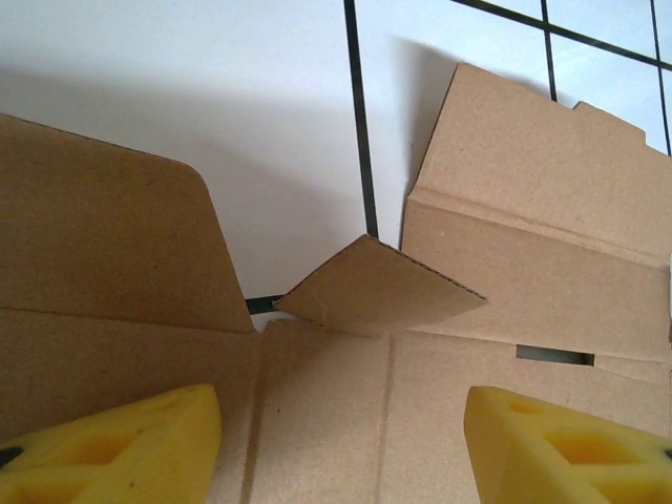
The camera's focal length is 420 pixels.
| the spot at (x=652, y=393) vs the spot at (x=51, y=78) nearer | the spot at (x=51, y=78) |
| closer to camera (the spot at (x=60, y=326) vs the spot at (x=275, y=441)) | the spot at (x=60, y=326) |
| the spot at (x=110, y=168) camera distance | 3.5 inches |
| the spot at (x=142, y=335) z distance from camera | 3.5 inches |
